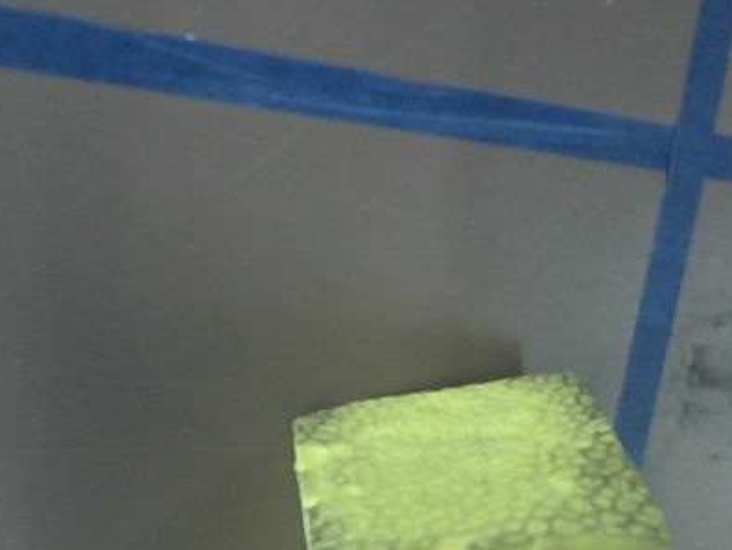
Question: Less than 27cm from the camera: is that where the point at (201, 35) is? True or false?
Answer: true

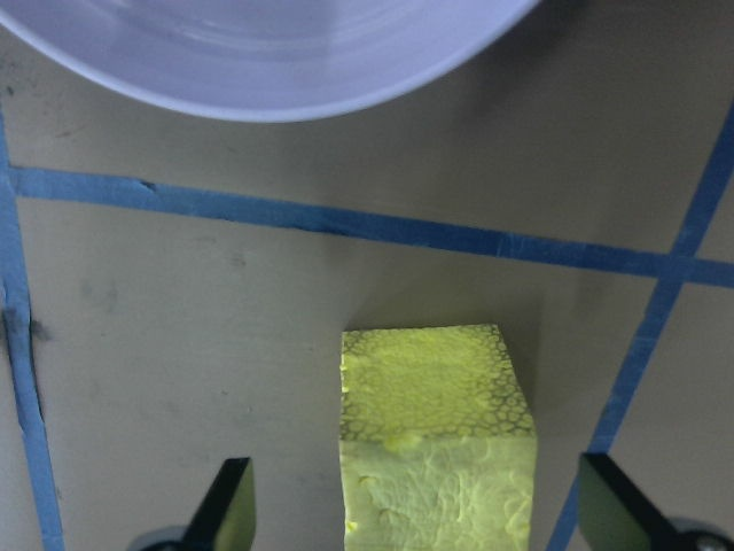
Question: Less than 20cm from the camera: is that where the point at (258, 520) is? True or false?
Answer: false

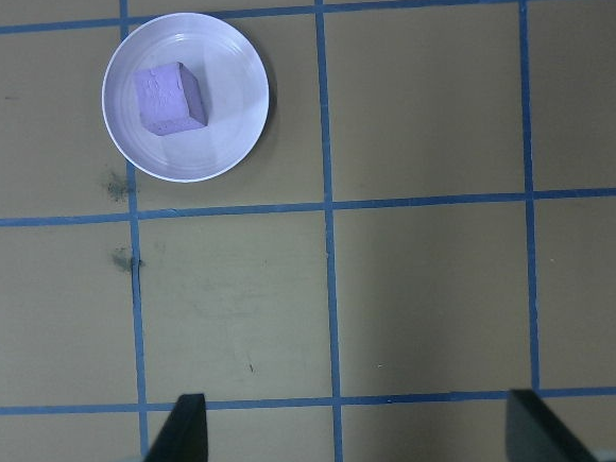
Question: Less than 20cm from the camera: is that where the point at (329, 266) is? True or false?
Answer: false

